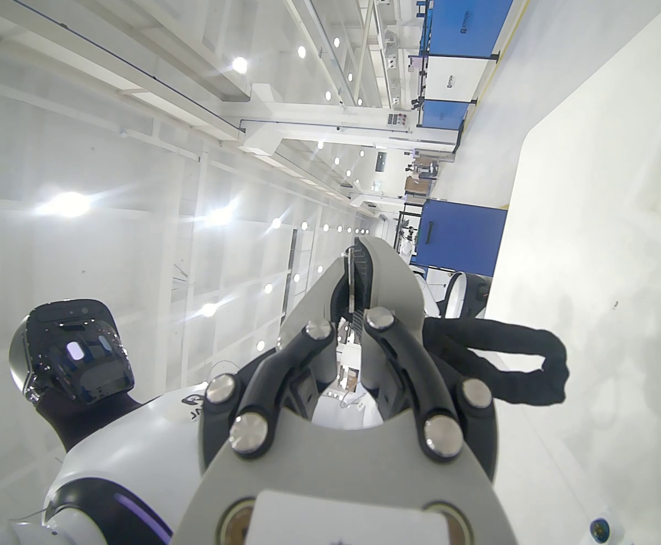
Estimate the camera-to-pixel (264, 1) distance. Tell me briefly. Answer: From the lens, pixel (264, 1) is about 3.19 m away.
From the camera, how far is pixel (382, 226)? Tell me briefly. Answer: From where the picture was taken, pixel (382, 226) is about 5.80 m away.
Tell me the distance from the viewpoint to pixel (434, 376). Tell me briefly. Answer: Pixel (434, 376) appears at a camera distance of 0.07 m.
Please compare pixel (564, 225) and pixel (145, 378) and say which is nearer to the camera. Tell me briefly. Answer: Comparing pixel (564, 225) with pixel (145, 378), the nearer to the camera is pixel (564, 225).
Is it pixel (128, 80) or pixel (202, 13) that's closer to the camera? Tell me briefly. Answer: Weighing pixel (128, 80) against pixel (202, 13) for camera distance, the nearer is pixel (128, 80).
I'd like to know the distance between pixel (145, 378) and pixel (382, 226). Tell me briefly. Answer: The distance of pixel (145, 378) from pixel (382, 226) is about 4.88 m.
